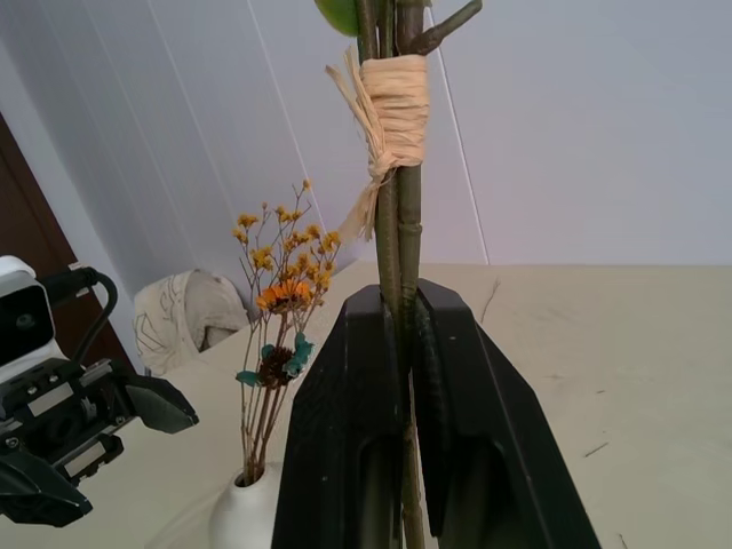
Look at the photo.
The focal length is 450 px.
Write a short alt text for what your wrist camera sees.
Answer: A black robot gripper holds tied green stems above a pale table, with dried flowers and a second gripper to the left.
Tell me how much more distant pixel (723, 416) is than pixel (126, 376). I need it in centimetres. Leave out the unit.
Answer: 10.1
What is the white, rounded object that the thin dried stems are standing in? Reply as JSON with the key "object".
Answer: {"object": "vase"}
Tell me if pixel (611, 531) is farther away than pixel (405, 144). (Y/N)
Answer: Y
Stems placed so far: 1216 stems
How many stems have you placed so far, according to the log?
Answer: 1216 stems
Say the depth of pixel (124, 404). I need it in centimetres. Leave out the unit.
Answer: 25.7
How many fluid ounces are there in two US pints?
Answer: There are 32 US fluid ounces in two US pints.
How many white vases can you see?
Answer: There is one white vase.
